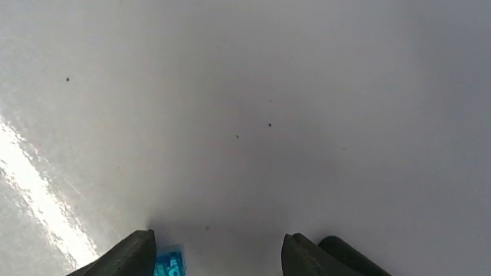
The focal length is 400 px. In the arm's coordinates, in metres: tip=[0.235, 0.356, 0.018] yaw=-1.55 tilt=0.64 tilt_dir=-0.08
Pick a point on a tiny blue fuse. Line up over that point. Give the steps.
Tiny blue fuse: pixel (169, 273)
Spot straight below the gripper: (210, 235)
Gap right in the image: about -0.015 m
Gap up in the image: about -0.013 m
Image right, in the arm's axes = (cos(yaw), sin(yaw)) = (cos(-1.55), sin(-1.55)) = (0.021, -1.000)
Image up, in the arm's axes = (-sin(yaw), cos(yaw)) = (1.000, 0.021)
Move = gap right * image right + gap up * image up = -0.015 * (0.021, -1.000) + (-0.013) * (1.000, 0.021) = (-0.013, 0.015) m
New position = tip + move = (0.235, 0.356) + (-0.013, 0.015) = (0.222, 0.371) m
Distance to move = sqrt((-0.013)^2 + 0.015^2) = 0.01985 m
Lined up to begin with (within 0.02 m)? 0.01985 < 0.02, so yes
